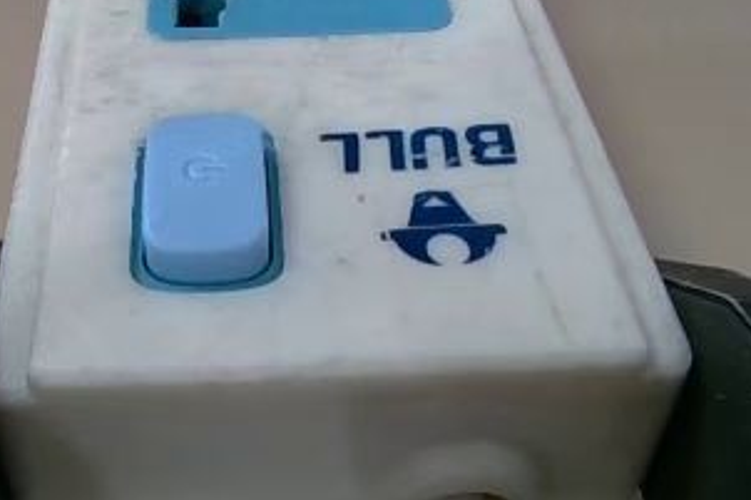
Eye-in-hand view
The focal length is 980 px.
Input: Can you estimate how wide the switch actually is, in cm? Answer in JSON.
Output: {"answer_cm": 1.2}
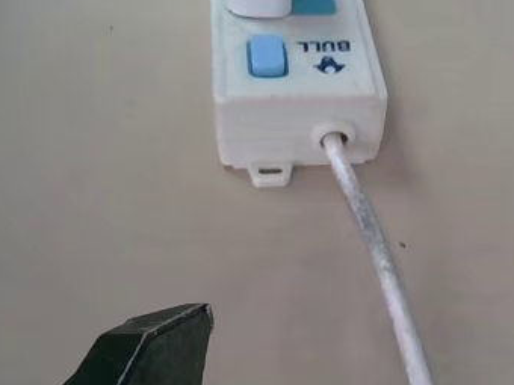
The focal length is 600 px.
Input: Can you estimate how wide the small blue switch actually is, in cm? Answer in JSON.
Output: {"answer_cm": 1.2}
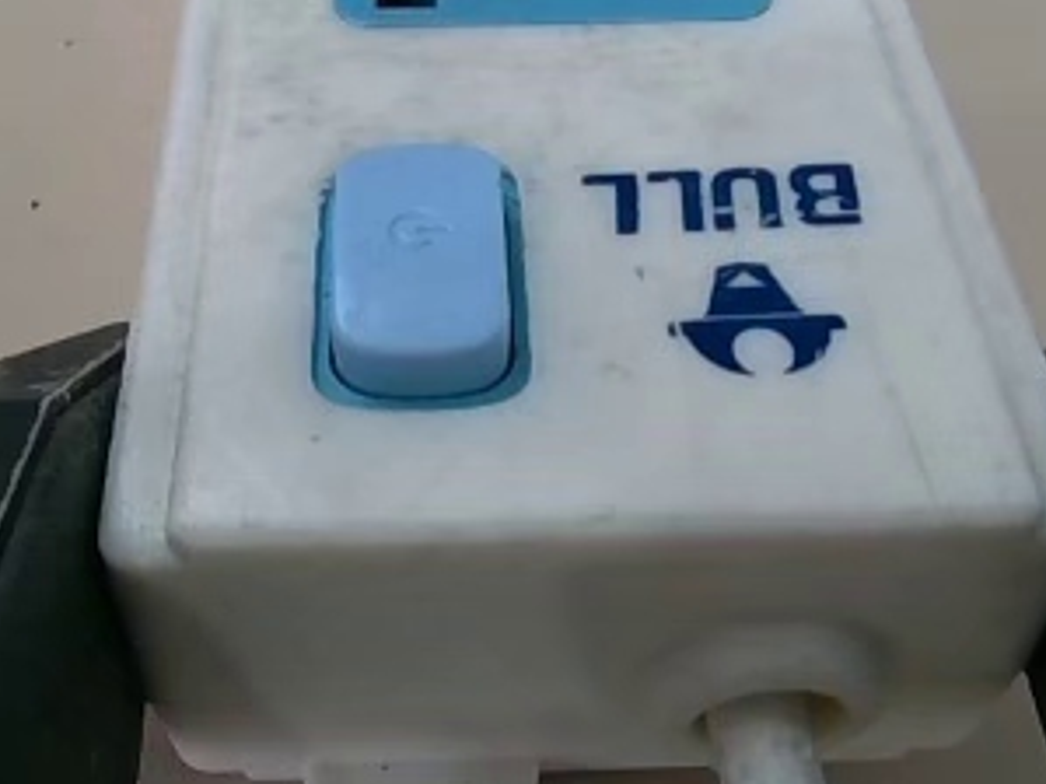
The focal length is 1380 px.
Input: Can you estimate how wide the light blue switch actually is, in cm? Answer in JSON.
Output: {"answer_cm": 1.1}
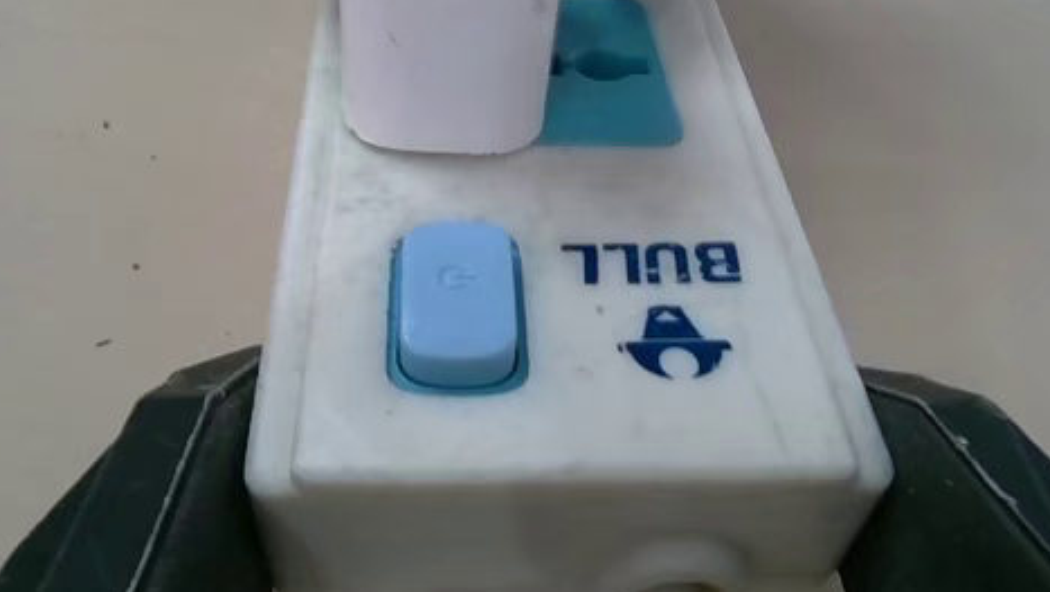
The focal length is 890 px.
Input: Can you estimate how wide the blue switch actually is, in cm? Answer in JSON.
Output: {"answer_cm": 1.2}
